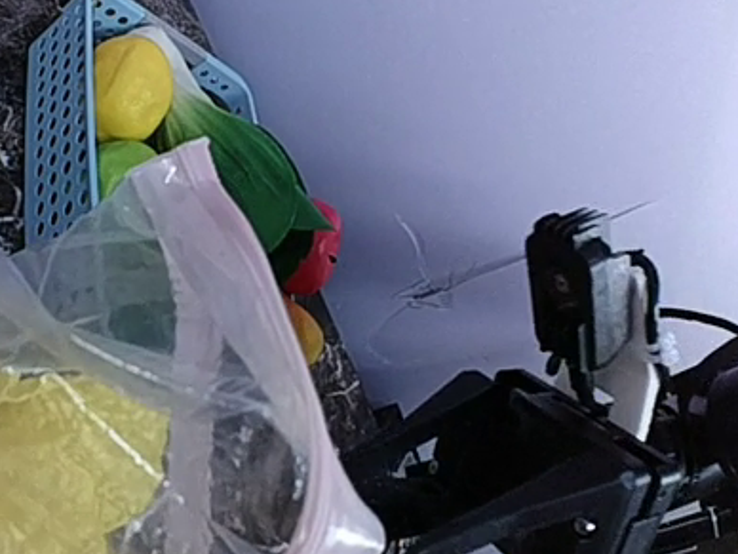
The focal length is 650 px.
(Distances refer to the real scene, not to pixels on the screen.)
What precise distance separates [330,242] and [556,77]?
39.8 centimetres

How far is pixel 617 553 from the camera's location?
0.675ft

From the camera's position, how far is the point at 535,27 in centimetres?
70.7

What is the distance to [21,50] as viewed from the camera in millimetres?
440

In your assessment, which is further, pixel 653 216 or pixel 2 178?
pixel 653 216

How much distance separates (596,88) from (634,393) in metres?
0.555

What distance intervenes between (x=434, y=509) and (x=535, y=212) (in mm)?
550

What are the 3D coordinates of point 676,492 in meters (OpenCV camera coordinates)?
(0.115, 0.078, 0.215)

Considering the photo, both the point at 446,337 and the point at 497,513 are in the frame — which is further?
the point at 446,337

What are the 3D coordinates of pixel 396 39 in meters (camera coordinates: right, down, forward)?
(0.039, -0.286, 0.757)

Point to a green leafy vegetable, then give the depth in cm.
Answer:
[246,176], 40.6 cm

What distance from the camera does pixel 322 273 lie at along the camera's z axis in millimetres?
476

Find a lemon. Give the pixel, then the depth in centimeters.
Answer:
(132,86), 38.7 centimeters

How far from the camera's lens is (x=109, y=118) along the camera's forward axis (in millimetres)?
385

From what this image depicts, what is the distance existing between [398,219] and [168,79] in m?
0.424

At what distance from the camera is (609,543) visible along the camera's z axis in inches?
7.93

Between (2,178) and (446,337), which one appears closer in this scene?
(2,178)

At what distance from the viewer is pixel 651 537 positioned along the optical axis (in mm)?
215

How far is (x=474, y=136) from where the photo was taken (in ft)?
2.471
